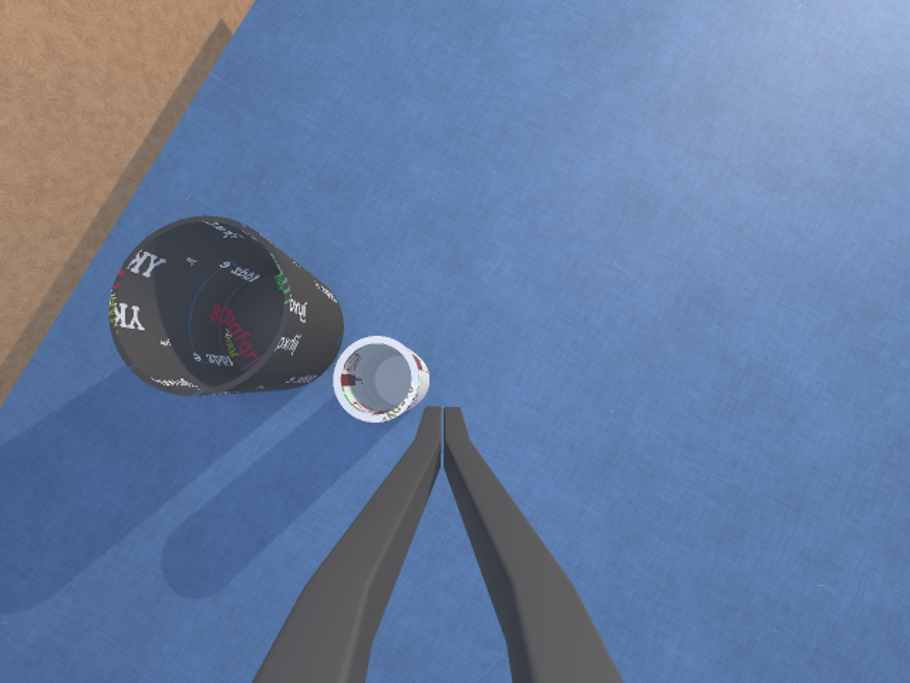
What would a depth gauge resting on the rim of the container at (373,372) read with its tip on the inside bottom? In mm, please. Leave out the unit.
82
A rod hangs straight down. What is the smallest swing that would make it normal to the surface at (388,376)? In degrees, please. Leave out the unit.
0
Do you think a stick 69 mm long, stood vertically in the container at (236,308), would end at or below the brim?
Yes
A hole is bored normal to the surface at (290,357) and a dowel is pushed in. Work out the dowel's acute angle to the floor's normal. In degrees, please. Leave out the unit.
89
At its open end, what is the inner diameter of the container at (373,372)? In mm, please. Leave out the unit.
42
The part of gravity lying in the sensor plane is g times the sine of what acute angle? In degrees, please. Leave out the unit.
6
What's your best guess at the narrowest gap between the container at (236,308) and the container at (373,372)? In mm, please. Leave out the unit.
29
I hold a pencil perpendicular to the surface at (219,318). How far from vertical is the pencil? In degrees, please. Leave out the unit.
88
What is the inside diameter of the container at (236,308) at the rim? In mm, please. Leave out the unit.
96
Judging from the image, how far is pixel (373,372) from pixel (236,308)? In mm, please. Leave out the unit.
128
